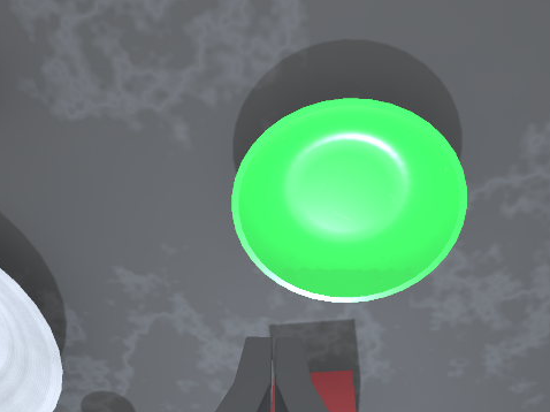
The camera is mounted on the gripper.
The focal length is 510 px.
How far the fingers are from the bowl seen at <349, 200>? (Unit: centimetres)
11.0 cm.
Estimate the straight-line distance from the gripper tips to the spot at pixel <125, 35>. (Unit: centimetres)
14.6 cm.
How far would my fingertips travel in a straight line to get to the spot at pixel <547, 262>? (Unit: centimetres)
17.5 cm.
